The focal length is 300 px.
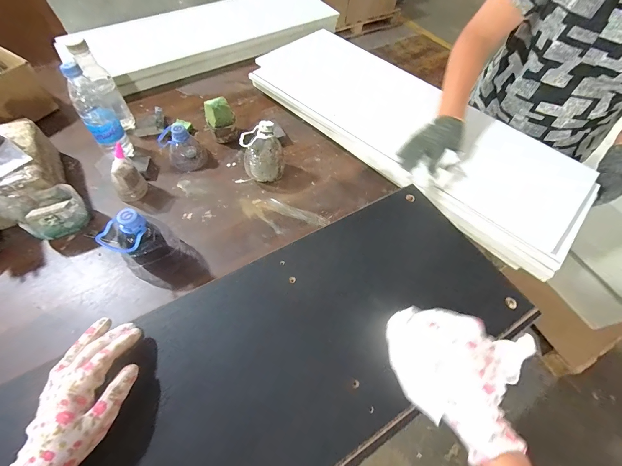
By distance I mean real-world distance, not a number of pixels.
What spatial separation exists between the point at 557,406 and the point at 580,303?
406mm

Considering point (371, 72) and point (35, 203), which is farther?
point (371, 72)

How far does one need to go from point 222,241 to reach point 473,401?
497 millimetres

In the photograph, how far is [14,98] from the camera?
2.373ft

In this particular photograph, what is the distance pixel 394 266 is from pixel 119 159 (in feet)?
1.922

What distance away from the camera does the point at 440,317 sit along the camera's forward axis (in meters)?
0.384

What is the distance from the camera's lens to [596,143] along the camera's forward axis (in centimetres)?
79.7

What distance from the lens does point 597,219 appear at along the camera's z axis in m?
1.067

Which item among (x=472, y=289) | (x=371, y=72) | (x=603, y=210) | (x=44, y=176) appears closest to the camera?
(x=472, y=289)

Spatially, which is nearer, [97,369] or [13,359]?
[97,369]

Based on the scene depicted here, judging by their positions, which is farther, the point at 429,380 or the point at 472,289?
the point at 472,289

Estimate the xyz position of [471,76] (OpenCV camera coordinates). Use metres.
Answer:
(0.374, -0.365, 0.691)

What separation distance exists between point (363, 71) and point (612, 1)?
0.517m

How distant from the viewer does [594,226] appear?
1078mm

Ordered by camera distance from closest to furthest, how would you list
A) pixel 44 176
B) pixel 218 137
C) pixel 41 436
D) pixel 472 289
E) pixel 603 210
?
pixel 41 436, pixel 472 289, pixel 44 176, pixel 218 137, pixel 603 210

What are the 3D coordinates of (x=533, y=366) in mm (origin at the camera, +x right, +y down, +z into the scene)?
(955, 572, 1271)

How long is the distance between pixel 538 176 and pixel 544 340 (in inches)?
40.57

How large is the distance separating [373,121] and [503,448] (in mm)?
701

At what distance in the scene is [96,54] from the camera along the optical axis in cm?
87.4

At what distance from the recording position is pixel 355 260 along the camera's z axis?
494mm

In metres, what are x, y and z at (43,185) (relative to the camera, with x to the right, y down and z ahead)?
(-0.529, -0.095, 0.586)

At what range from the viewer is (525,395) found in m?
1.224

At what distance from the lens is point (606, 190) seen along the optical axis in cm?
69.9
